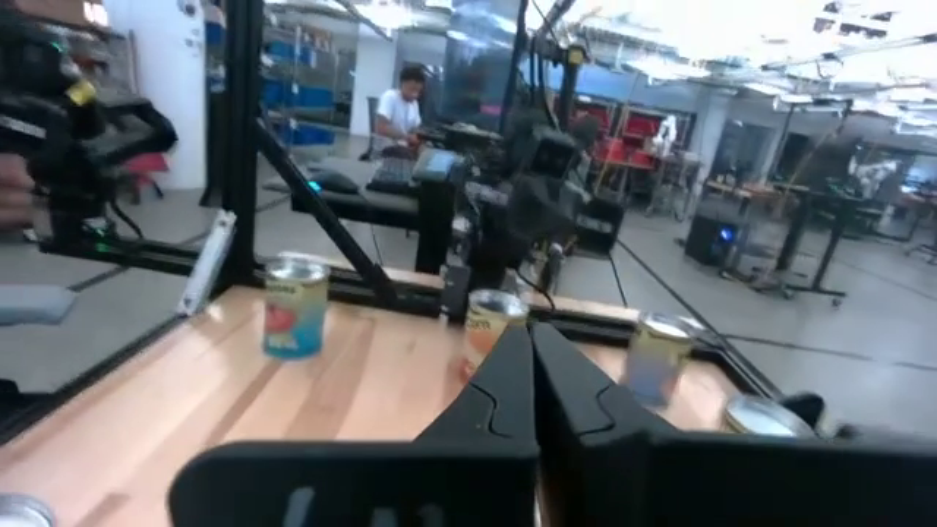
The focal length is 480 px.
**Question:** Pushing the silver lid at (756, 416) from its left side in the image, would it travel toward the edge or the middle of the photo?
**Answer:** the edge

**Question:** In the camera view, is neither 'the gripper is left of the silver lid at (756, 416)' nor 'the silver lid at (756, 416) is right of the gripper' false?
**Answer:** yes

